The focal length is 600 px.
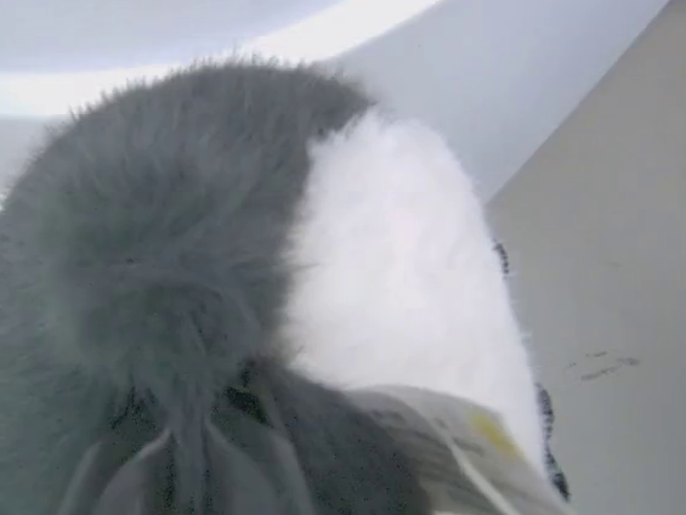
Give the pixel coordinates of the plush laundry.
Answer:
(162, 281)

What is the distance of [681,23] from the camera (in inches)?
42.09

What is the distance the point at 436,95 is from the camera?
350 mm

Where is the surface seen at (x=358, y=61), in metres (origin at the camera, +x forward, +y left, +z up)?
(0.308, -0.005, 0.096)

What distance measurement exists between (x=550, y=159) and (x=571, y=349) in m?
0.25

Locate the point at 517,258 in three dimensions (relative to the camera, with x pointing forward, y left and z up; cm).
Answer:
(66.3, -17.1, -0.3)

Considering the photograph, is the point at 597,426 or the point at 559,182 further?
the point at 559,182

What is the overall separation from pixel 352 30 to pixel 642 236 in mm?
563

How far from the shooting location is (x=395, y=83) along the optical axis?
13.00 inches

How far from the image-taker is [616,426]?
23.14 inches

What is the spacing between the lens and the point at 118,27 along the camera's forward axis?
10.49 inches

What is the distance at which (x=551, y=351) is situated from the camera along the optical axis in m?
0.61

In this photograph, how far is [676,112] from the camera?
91.4 centimetres

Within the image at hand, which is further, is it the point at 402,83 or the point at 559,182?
the point at 559,182

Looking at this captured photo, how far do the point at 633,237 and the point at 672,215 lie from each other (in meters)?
0.08

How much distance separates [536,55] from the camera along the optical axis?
1.145 ft

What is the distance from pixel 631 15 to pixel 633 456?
391 millimetres
